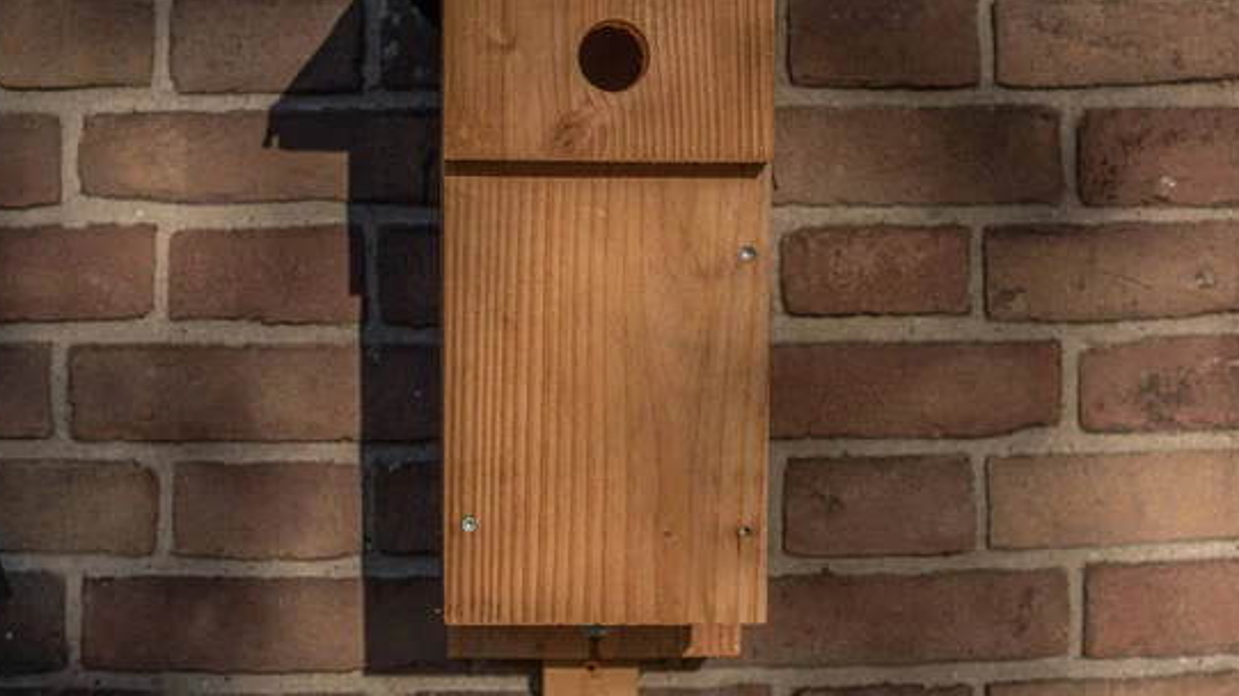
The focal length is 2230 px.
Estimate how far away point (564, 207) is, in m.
1.046
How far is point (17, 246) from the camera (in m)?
1.198
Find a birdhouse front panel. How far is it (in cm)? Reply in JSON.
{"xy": [608, 285], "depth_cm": 104.9}
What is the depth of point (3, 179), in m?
1.198
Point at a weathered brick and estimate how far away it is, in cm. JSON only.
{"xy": [253, 392], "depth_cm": 119.7}
